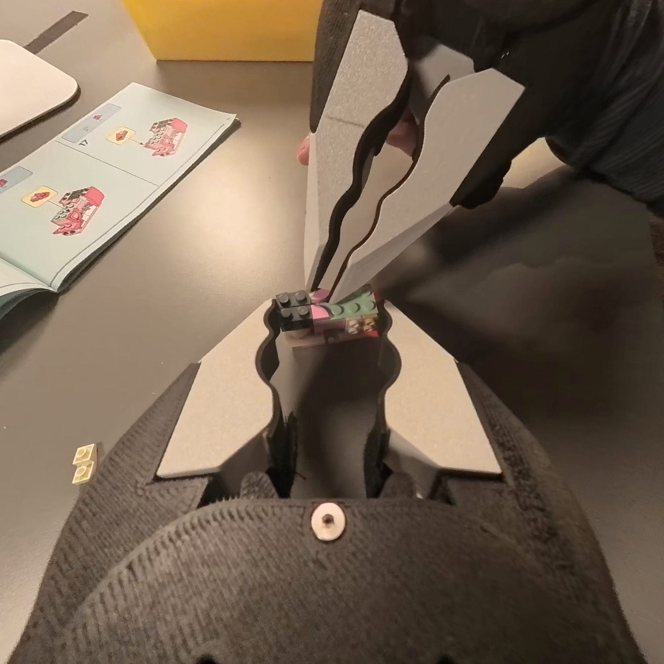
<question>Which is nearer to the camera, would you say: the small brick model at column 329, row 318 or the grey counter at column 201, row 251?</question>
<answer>small brick model</answer>
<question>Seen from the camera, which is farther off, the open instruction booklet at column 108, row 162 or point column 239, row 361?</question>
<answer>open instruction booklet at column 108, row 162</answer>
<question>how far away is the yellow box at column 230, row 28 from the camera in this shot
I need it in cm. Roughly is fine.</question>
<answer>26</answer>
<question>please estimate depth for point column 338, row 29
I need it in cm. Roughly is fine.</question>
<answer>10</answer>
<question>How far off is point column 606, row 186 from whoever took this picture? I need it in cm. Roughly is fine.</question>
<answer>21</answer>
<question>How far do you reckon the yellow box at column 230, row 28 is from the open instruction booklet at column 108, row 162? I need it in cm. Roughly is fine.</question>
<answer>17</answer>
